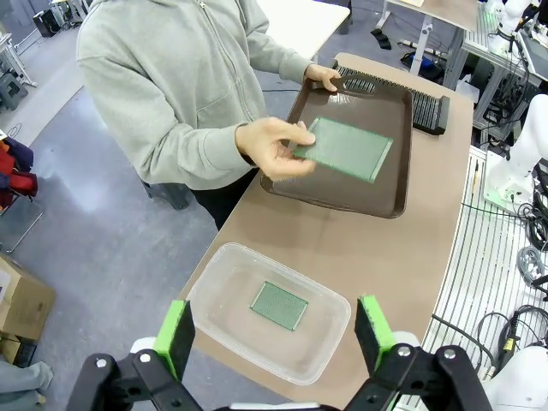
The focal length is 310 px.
How far apart, point to point, are the tray seen at (343,187) and the surface at (517,182)? Round it.
75 cm
For the tray seen at (343,187) and the surface at (129,205), which is farther from the camera?
the surface at (129,205)
In terms of distance from the camera, does the surface at (517,182) exceed the surface at (115,174)?
nope
quick q: the surface at (171,104) under 87 cm from the cam?
yep
